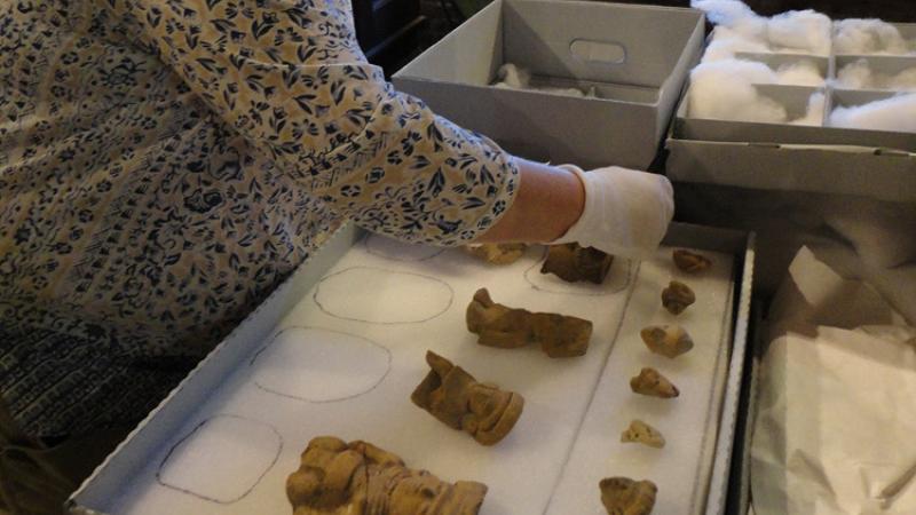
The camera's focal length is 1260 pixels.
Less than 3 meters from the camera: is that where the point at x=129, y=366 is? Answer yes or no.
yes
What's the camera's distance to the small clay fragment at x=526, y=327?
1.106 meters
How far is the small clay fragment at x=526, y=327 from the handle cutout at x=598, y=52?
0.516 meters
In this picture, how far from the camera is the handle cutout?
1.505 meters
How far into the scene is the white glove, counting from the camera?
1.125 meters
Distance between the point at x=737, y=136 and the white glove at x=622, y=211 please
0.137 meters
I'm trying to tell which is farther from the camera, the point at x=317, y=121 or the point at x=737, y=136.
the point at x=737, y=136
